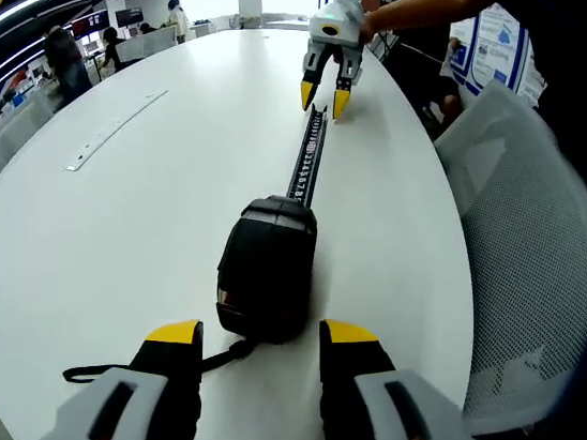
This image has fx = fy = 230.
depth at point (232, 400) ... 11.8 centimetres
depth at the case at pixel (267, 271) ... 9.7 centimetres
depth at point (264, 411) ... 11.6 centimetres
depth at point (243, 39) ... 93.1 centimetres
